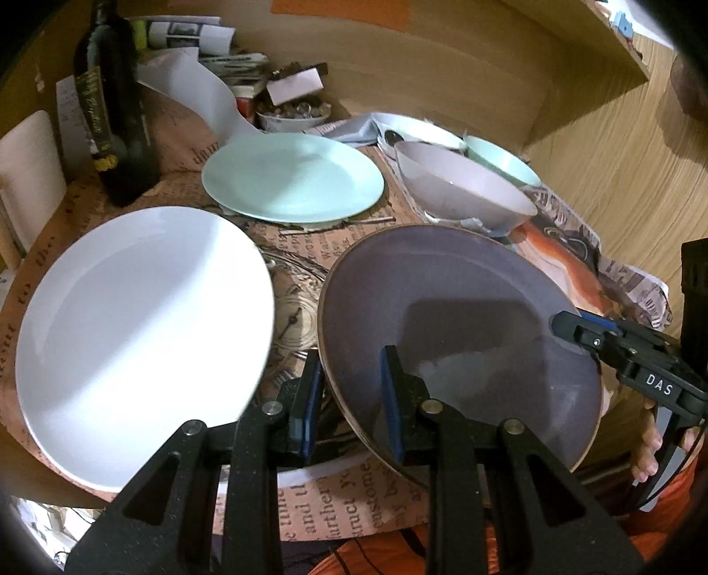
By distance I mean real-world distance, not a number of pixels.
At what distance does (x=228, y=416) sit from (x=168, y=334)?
0.070 m

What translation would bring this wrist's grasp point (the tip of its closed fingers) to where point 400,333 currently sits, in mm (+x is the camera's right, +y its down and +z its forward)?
(27, -7, 22)

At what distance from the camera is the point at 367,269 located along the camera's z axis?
0.531 feet

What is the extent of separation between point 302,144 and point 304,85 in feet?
0.300

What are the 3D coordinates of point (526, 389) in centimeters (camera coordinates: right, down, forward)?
(11.0, 6.7, 13.9)

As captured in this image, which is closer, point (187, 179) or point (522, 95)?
point (187, 179)

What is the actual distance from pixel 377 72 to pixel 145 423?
1.634 ft

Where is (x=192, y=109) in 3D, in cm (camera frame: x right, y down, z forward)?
(-17.6, -19.0, 21.1)

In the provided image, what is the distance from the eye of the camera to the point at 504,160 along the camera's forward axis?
1.316 feet

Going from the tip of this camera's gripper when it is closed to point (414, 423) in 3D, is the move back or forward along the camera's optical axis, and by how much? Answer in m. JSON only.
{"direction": "back", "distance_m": 0.059}

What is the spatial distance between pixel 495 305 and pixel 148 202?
0.323 metres

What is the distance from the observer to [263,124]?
30.6 centimetres

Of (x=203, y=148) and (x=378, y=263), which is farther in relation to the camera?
(x=203, y=148)

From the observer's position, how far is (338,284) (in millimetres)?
143

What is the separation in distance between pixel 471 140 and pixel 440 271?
0.335 meters

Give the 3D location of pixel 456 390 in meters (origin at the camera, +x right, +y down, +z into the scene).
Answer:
(0.058, 0.059, 0.136)

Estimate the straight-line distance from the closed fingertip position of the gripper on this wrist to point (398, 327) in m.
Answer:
0.036

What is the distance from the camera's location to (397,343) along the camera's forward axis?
14.8 centimetres

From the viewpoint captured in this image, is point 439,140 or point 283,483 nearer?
point 283,483

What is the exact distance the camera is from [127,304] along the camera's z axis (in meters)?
0.133

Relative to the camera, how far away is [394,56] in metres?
0.315

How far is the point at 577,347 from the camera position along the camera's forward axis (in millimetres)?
150

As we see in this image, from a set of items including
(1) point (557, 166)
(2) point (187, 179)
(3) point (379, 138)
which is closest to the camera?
(2) point (187, 179)

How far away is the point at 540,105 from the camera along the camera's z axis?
1.183ft

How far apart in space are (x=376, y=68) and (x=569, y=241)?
42.5 centimetres

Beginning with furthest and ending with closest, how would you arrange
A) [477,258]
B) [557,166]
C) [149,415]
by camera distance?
[557,166]
[477,258]
[149,415]

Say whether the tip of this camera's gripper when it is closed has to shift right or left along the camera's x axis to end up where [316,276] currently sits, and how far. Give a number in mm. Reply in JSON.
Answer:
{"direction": "left", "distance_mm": 25}
